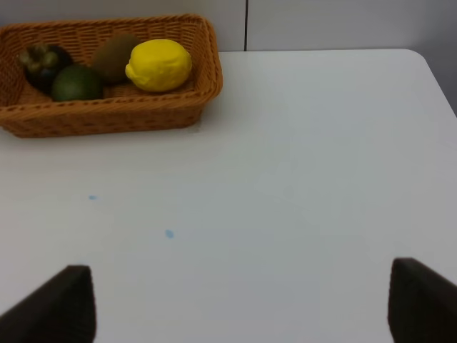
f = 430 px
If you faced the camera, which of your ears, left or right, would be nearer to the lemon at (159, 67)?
right

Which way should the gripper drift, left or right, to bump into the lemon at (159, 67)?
left

